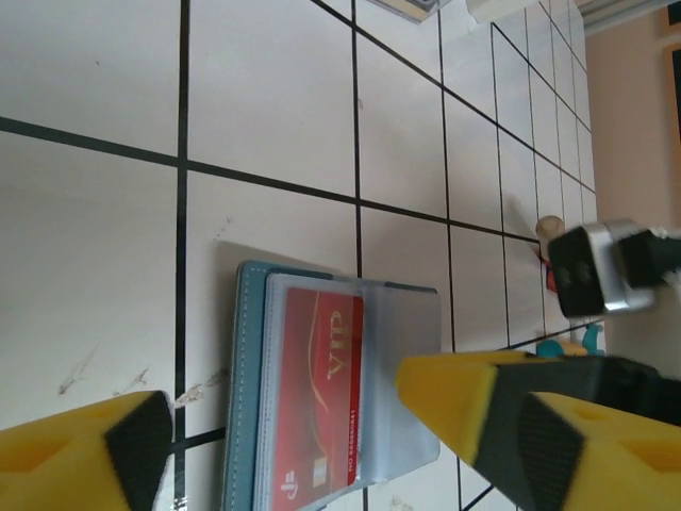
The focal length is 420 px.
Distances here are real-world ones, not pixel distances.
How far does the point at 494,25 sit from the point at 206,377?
40.5 cm

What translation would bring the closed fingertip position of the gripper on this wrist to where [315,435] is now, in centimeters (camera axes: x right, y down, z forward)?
(-1.1, 3.9, 8.0)

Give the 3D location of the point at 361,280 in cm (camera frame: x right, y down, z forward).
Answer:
(1.1, 1.1, 21.3)

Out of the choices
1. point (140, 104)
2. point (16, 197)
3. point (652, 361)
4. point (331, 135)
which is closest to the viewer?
point (16, 197)

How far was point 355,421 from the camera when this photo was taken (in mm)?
195

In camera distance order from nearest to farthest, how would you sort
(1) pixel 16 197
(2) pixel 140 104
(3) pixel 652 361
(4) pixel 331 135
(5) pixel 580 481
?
1. (5) pixel 580 481
2. (1) pixel 16 197
3. (2) pixel 140 104
4. (3) pixel 652 361
5. (4) pixel 331 135

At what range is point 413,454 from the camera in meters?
0.227

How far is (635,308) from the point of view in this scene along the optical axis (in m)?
0.170

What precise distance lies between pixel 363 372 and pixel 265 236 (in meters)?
0.081

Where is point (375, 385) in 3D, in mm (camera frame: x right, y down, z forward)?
(18, 63, 208)

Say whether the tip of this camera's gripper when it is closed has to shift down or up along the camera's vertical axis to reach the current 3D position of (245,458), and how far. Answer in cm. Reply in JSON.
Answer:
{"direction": "down", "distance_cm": 3.7}

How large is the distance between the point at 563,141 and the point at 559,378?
498 mm

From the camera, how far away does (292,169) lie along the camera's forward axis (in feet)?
0.633

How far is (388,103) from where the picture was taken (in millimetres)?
254

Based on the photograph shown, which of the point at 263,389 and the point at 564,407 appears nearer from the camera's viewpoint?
the point at 564,407

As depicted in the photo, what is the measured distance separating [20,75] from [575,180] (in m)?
0.625

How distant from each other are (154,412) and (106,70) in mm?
112

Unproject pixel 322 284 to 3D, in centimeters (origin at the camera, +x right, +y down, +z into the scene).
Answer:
(-0.7, 1.2, 18.3)

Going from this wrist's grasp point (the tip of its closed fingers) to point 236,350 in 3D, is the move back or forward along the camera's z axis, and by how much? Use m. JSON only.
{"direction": "forward", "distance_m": 0.057}

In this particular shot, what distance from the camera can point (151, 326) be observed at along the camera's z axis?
14.1 centimetres

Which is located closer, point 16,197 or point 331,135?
point 16,197

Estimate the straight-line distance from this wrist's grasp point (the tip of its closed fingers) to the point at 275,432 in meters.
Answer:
0.075

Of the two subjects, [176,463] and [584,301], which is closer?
[176,463]

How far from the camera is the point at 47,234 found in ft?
0.396

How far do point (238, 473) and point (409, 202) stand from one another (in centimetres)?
17.9

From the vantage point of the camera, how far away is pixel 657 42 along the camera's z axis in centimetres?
67.8

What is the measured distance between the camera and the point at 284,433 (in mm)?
160
